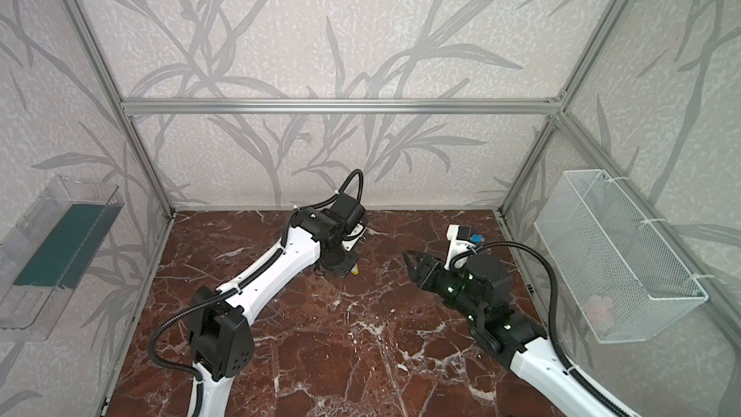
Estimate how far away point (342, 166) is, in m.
1.16
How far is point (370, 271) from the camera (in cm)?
107.9
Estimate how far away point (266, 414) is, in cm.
82.1
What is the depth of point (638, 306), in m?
0.62
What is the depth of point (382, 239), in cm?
116.4
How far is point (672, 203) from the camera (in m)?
0.69
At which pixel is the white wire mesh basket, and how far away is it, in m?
(617, 286), 0.791 m
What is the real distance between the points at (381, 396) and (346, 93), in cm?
78.5
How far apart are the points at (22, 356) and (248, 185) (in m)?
0.74
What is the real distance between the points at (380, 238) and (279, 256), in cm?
65.3
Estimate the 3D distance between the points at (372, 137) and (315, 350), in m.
0.64
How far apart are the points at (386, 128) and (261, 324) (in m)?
0.67
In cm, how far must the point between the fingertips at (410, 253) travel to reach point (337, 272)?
16.4
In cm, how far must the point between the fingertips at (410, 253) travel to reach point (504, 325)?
25.1
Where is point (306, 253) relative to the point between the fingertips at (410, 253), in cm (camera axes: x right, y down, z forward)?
-22.0, -0.7, -18.3
